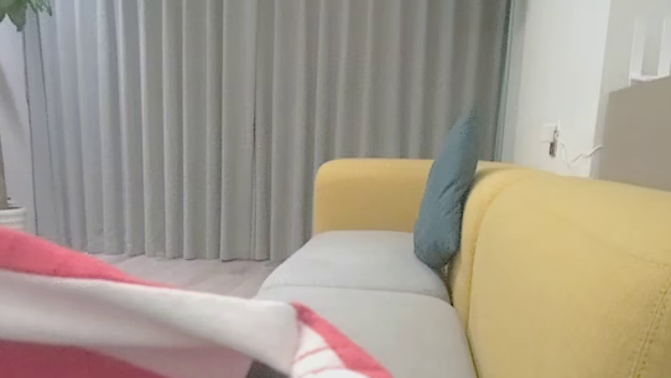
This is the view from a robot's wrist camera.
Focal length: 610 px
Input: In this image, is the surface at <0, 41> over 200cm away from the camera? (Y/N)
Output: Y
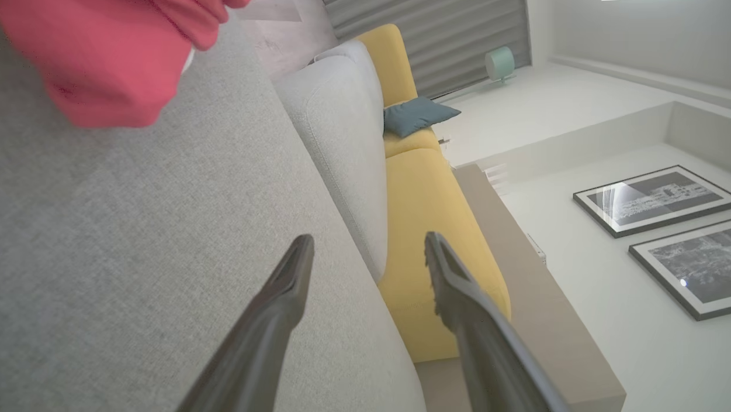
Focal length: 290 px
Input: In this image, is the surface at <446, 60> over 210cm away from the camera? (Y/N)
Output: Y
